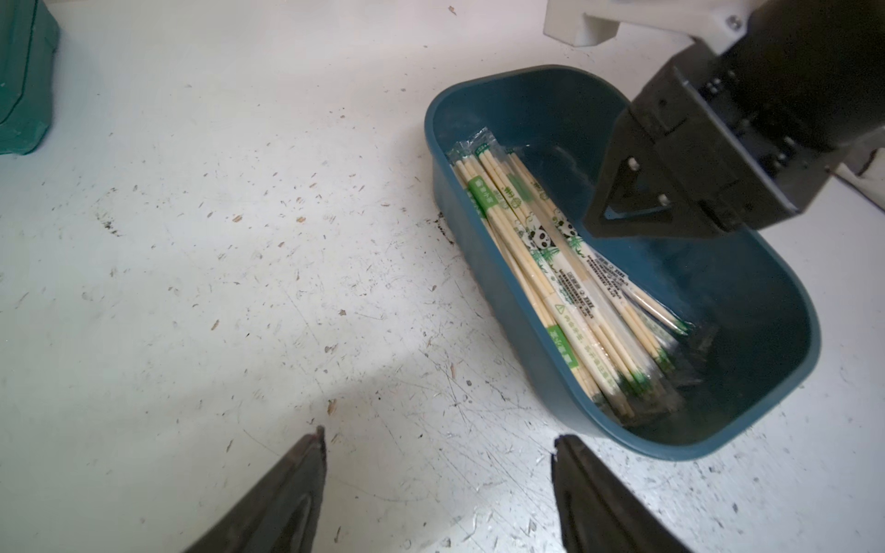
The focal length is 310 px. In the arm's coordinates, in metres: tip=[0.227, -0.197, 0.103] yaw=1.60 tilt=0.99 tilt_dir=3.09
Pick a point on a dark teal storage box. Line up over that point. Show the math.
Dark teal storage box: pixel (723, 281)
Going straight down, the gripper lands at: (421, 456)
Error right in the picture ≈ 0.205 m
Error up in the picture ≈ 0.097 m
Picture right, in the arm's axes = (cos(yaw), sin(yaw)) = (cos(1.60), sin(1.60)) = (-0.029, 1.000)
Picture up, in the arm's axes = (-sin(yaw), cos(yaw)) = (-1.000, -0.029)
Move = error right * picture right + error up * picture up = 0.205 * (-0.029, 1.000) + 0.097 * (-1.000, -0.029) = (-0.103, 0.202) m
Target = tip + move = (0.227, -0.197) + (-0.103, 0.202) = (0.124, 0.005) m
Distance to move = sqrt((-0.103)^2 + 0.202^2) = 0.227 m
Lined up already (within 0.02 m)? 0.227 >= 0.02, so no
